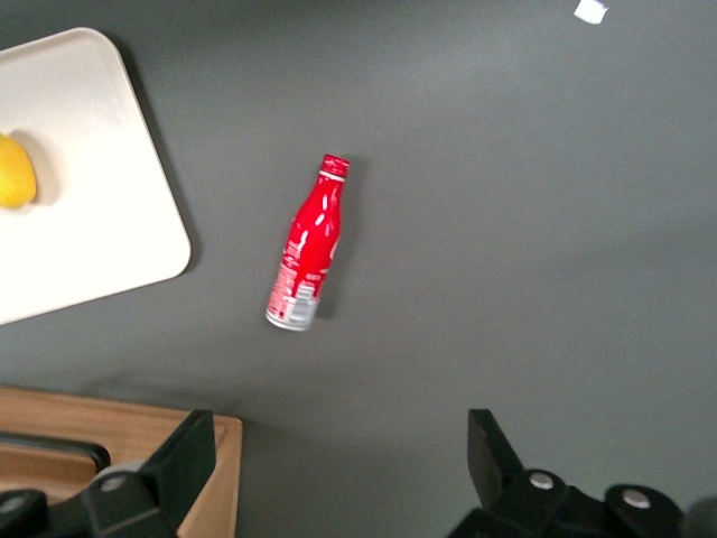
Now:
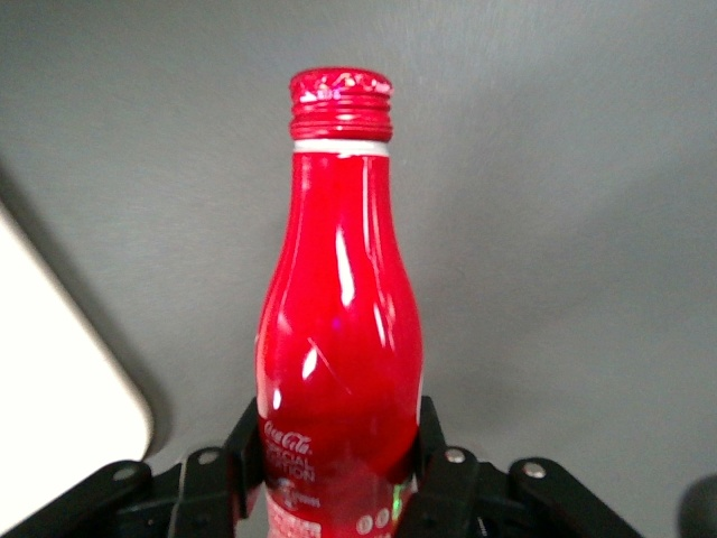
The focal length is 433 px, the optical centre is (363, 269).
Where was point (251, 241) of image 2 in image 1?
[263, 179]
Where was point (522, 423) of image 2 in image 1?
[372, 302]
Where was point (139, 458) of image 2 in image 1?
[179, 274]
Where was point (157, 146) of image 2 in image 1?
[229, 123]
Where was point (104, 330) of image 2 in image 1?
[179, 205]
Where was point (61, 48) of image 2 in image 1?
[196, 66]
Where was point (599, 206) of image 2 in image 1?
[429, 205]
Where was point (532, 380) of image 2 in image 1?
[381, 281]
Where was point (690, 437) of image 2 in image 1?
[451, 329]
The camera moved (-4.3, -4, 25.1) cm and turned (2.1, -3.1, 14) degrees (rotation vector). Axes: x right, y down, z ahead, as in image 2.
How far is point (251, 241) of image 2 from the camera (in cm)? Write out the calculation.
Match in image 1: (263, 179)
Lens distortion: small
With the camera's turn undone = (263, 179) rotated by (-2.1, 3.1, -14) degrees = (271, 220)
Disparity in y = 220 - 241 = -21 px
Pixels from centre = 220 - 269 = -49 px
Depth = (focal length * move down - pixels from centre * move ahead) / disparity = (433 * (-4) - (-49) * 25.1) / (-21) = (-1732 - (-1229.9)) / (-21) = -502.1 / (-21) = 23.9 cm
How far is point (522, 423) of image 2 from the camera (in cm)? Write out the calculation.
Match in image 1: (372, 302)
Lens distortion: small
With the camera's turn undone = (372, 302) rotated by (-2.1, 3.1, -14) degrees = (405, 312)
Disparity in x = 405 - 522 = -117 px
Pixels from centre = 405 - 363 = 42 px
Depth = (focal length * move right - pixels from centre * move ahead) / disparity = (433 * (-4.3) - 42 * 25.1) / (-117) = (-1861.9 - 1054.2) / (-117) = -2916.1 / (-117) = 24.9 cm
